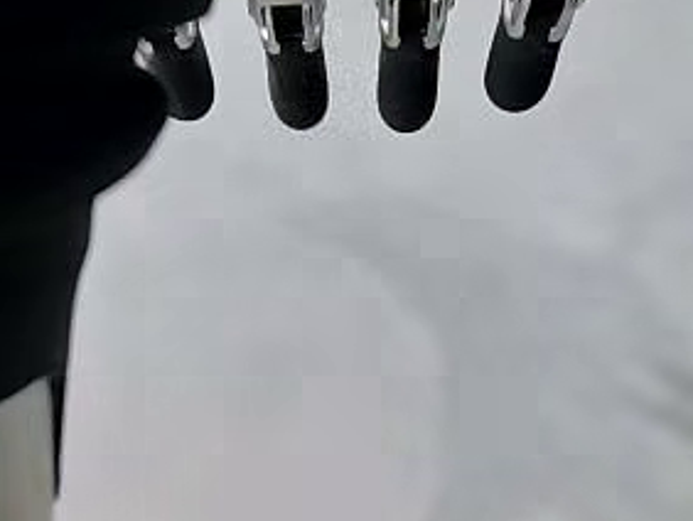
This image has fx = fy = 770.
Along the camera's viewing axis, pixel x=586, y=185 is 0.295 metres out.
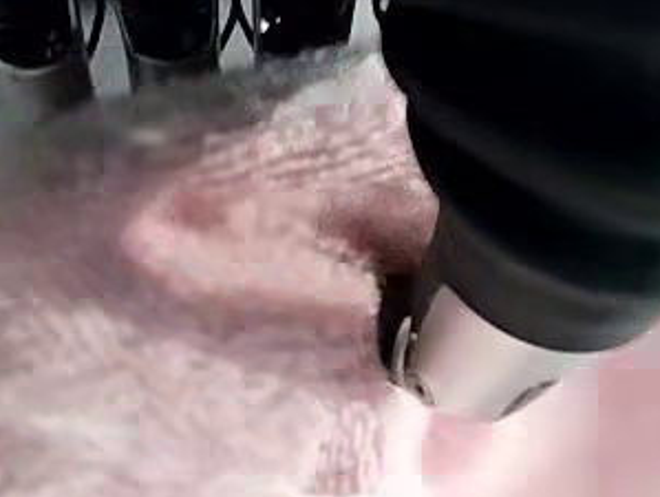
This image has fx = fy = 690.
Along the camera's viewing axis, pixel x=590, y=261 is 0.072 metres out.
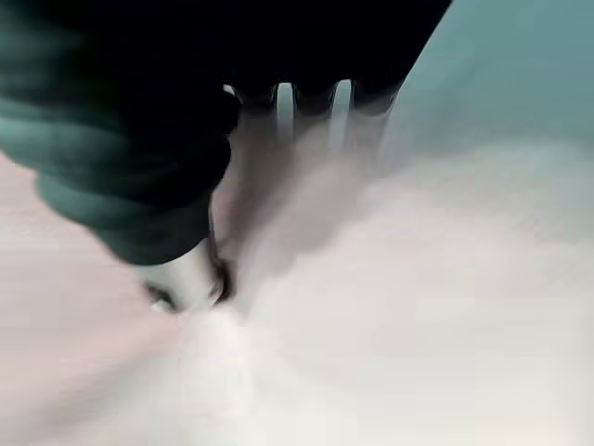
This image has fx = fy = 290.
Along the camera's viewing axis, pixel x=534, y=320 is 0.120 metres out.
